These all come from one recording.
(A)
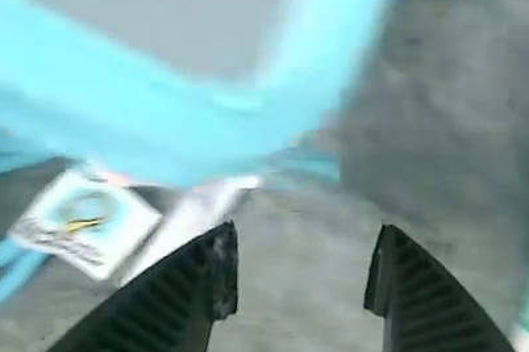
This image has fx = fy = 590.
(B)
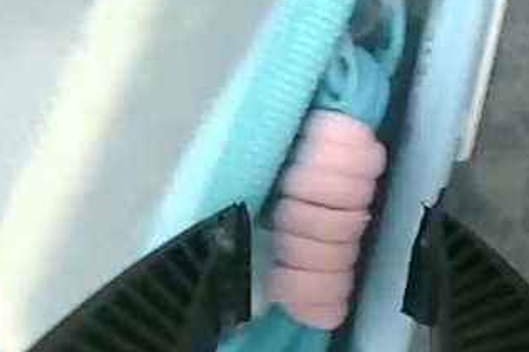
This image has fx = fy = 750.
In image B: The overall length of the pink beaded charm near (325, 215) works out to 3.7 centimetres.
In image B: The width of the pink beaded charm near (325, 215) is 1.7 centimetres.
